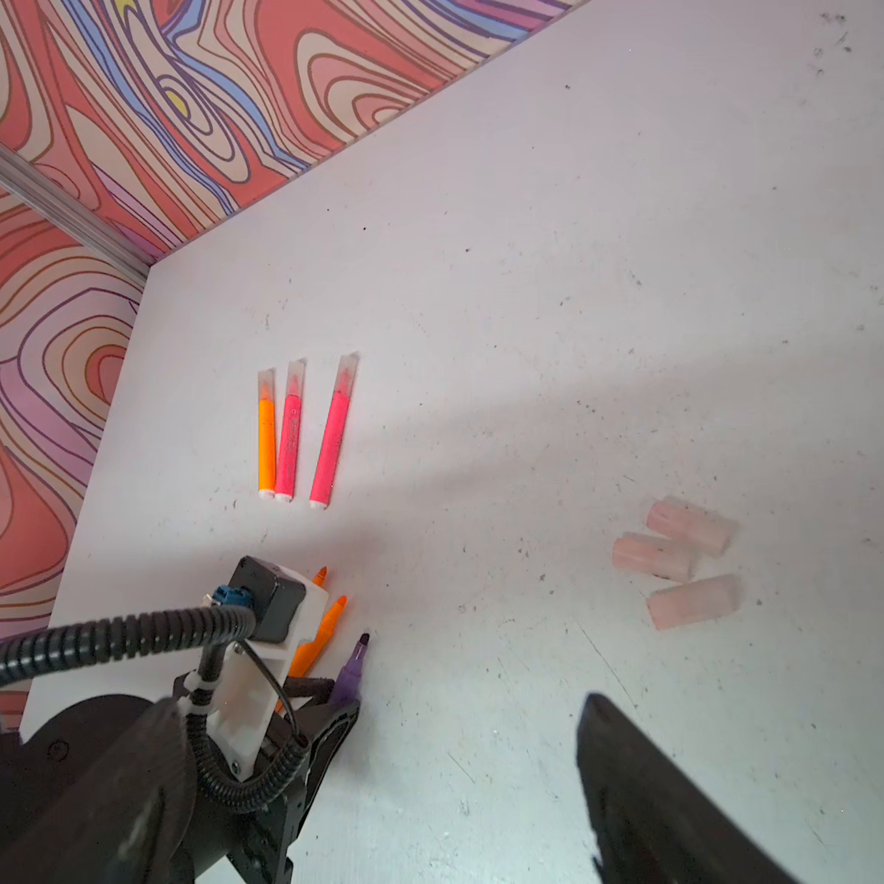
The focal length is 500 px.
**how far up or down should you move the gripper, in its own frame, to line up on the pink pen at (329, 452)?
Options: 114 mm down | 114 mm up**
114 mm down

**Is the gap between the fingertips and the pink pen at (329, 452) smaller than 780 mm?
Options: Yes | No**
Yes

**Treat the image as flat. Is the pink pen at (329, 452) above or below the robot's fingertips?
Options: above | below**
above

